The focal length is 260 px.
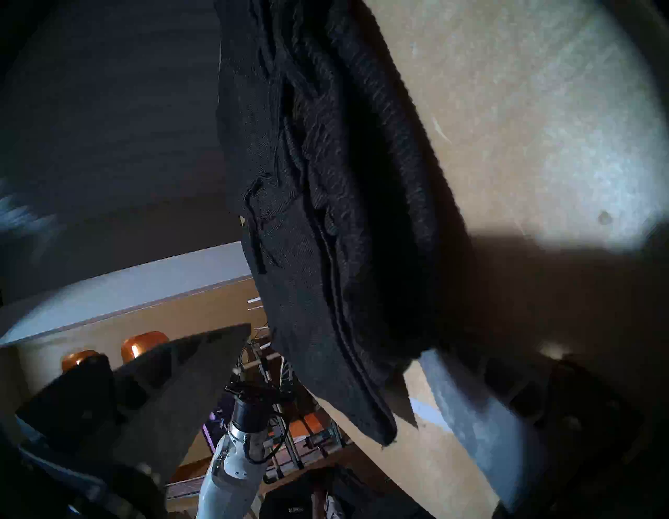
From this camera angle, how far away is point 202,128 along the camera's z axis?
4.134 ft

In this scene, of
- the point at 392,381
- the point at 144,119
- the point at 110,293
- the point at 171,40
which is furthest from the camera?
the point at 110,293

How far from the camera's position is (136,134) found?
1.112 metres

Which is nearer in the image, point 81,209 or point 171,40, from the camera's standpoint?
point 171,40

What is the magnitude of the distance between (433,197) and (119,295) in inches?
63.64

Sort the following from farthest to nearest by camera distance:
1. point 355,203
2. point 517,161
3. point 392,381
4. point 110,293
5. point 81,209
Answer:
point 81,209
point 110,293
point 392,381
point 355,203
point 517,161

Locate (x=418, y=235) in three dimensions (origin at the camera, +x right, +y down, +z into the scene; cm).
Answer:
(3.0, -0.8, 8.5)

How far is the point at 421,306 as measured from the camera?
8.2 cm

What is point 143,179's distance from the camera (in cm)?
153.6

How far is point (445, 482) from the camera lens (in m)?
0.121

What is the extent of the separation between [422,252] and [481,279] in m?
0.021

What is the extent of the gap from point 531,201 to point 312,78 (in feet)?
0.309

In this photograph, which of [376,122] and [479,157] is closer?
[479,157]

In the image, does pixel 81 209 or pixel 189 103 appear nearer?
pixel 189 103

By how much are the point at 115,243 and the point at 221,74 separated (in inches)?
87.10

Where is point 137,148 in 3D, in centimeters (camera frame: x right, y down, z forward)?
(-104.7, -59.4, 121.8)

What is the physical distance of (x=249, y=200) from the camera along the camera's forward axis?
0.880 feet

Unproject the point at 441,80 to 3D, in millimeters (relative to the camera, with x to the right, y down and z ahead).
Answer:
(35, -56, 72)

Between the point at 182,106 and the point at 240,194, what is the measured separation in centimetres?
106.0

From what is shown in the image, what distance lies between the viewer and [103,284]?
1.170 m

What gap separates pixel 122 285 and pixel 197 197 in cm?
108.5

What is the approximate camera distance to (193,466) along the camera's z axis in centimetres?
166.7

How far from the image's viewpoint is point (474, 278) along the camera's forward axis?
3.26 inches
